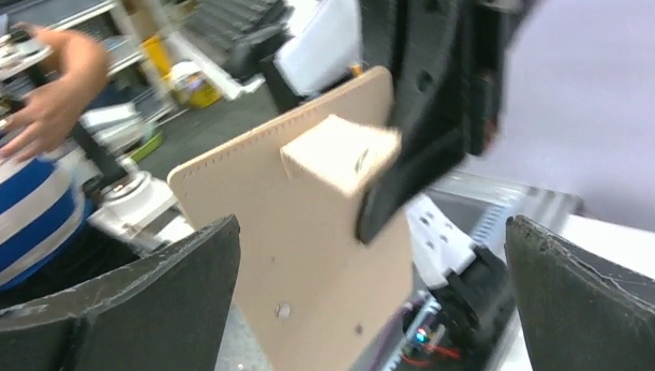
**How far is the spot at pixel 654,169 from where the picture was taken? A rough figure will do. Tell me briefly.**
In camera coordinates, the spot at pixel 654,169 has a depth of 62 cm.

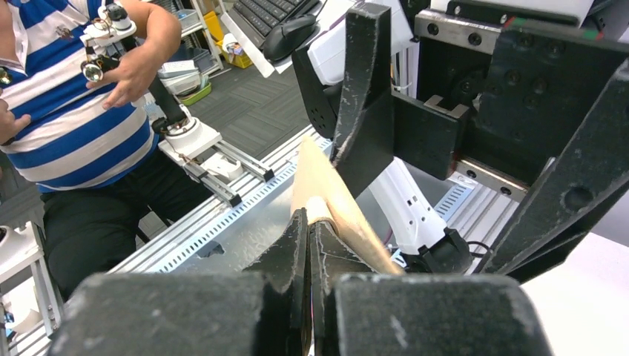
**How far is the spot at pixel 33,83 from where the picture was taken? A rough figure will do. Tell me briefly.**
In camera coordinates, the spot at pixel 33,83 has a depth of 74 cm.

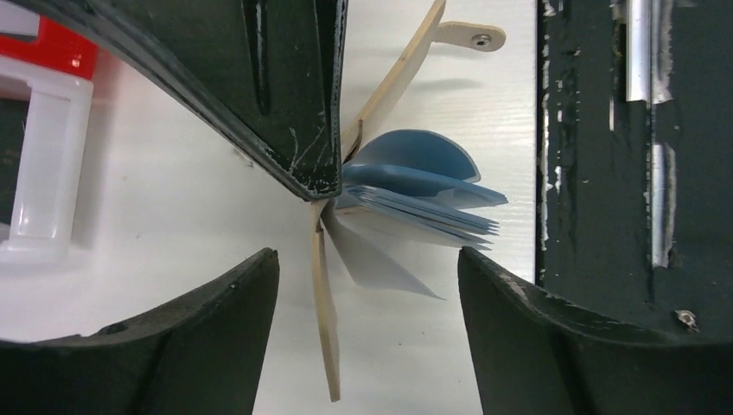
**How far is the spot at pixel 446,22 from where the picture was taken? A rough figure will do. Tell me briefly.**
In camera coordinates, the spot at pixel 446,22 has a depth of 24 cm.

